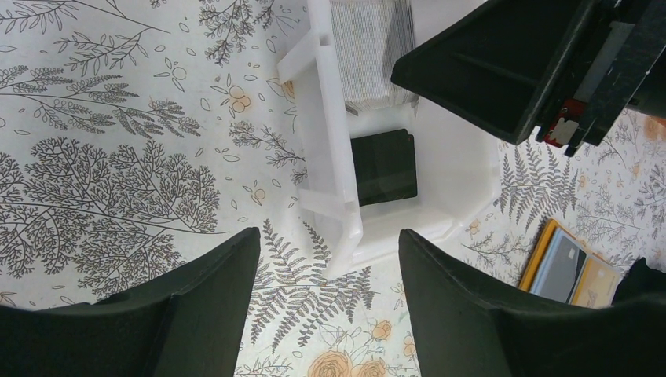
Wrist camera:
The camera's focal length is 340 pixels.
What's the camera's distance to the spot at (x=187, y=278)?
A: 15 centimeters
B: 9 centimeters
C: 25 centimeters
B
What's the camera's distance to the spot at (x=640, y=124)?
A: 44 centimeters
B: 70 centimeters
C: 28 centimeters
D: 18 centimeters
A
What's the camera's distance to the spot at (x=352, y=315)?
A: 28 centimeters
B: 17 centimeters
A
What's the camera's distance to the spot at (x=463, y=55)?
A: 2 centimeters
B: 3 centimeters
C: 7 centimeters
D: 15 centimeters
D
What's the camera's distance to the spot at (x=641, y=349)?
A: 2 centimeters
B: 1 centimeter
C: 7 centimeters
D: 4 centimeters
D
